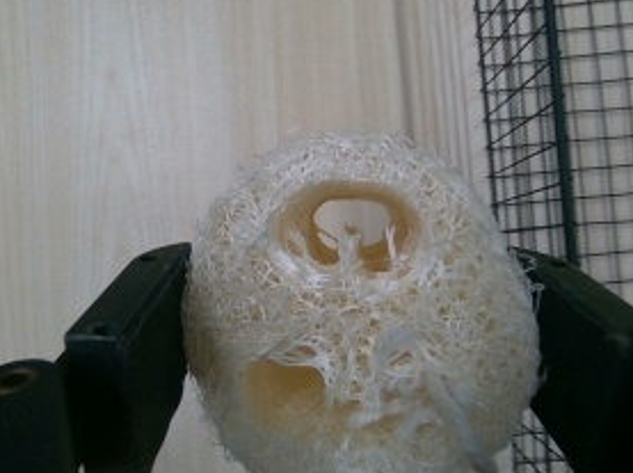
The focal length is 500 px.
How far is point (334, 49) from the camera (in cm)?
23.5
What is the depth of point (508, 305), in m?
0.08
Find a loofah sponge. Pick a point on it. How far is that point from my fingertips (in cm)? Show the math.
Where the fingertips would meet: at (335, 277), depth ≈ 11.2 cm
Loofah sponge: at (362, 339), depth ≈ 7.8 cm
Ahead = object depth - fingertip depth = 7.8 - 11.2 = -3.4 cm
Right of the fingertips ≈ 0.2 cm
Down from the fingertips ≈ 0.7 cm
Total distance = √(ahead² + right² + down²) = √((-3.4)² + 0.2² + 0.7²) = 3.5 cm
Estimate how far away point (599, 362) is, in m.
0.07
